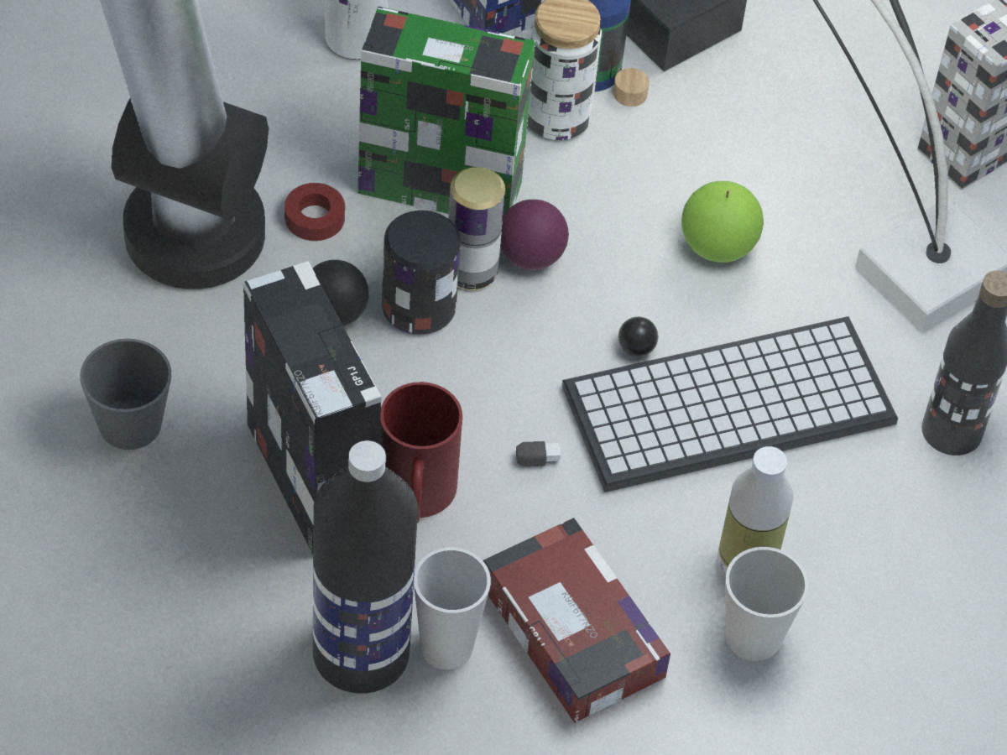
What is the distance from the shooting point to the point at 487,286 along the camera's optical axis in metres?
2.791

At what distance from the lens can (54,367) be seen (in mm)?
2707

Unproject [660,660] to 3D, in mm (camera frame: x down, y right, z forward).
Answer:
(253, 140, 2504)

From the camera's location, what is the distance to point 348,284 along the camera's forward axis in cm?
270.9

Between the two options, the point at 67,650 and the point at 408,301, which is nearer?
the point at 67,650

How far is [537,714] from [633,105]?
0.743 m

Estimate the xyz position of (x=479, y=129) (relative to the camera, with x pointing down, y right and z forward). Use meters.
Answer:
(-0.242, -0.023, 2.735)

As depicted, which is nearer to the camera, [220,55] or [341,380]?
[341,380]

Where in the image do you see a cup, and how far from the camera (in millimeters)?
[450, 605], 2532 millimeters

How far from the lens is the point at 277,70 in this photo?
116.26 inches

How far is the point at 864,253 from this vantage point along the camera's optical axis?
2.809m

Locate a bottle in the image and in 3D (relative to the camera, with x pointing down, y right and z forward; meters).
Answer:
[969,373], at (-0.004, 0.433, 2.602)

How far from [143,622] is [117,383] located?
0.252 meters

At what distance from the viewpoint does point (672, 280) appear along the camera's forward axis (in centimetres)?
281.4

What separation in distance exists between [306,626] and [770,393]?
0.515m

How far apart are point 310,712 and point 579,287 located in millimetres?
553

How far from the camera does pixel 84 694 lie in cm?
249.6

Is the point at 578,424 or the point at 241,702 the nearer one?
the point at 241,702

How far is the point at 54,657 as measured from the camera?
2.516 metres
